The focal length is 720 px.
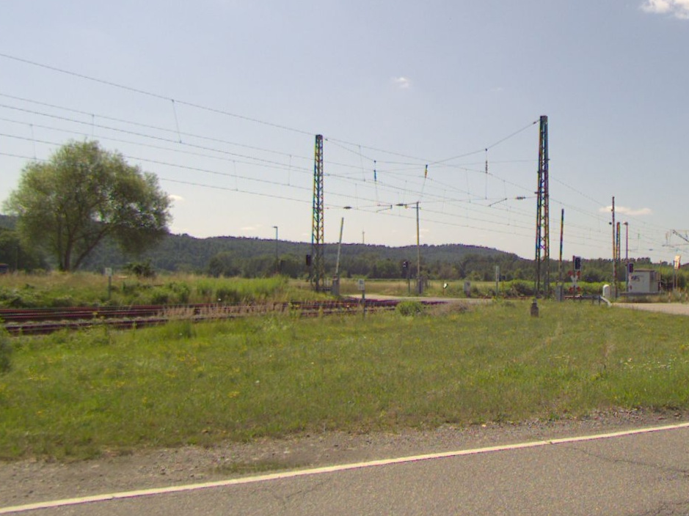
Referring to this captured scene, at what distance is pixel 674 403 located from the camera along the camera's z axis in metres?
8.14

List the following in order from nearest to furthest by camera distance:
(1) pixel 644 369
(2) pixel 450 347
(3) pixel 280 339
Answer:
1. (1) pixel 644 369
2. (2) pixel 450 347
3. (3) pixel 280 339

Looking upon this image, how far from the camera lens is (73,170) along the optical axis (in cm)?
6349

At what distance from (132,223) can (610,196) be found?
137 ft

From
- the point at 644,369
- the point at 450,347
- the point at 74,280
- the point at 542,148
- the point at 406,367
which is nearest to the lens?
the point at 644,369

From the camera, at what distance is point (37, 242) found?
66.9m

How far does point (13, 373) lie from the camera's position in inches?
458

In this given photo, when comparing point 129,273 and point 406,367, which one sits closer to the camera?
point 406,367

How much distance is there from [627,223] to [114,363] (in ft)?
145

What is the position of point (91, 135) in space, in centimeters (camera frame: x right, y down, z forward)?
(-2134, -1009, 6613)

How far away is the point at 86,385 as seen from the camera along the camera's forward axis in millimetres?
9891

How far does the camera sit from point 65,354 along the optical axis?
16.2 metres

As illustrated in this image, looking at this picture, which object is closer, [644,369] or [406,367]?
[644,369]

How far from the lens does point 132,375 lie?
1103 centimetres

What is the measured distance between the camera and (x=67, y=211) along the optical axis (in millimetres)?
62577

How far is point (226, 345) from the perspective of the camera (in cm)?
1779

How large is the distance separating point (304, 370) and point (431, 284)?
54.3 m

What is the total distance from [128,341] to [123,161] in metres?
49.8

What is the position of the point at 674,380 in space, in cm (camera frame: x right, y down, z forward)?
(425, 153, 881)

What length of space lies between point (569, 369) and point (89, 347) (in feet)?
38.5

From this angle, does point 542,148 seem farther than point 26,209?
No

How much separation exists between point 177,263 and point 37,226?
850 inches

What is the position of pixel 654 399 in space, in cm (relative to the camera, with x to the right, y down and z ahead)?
(363, 159, 804)
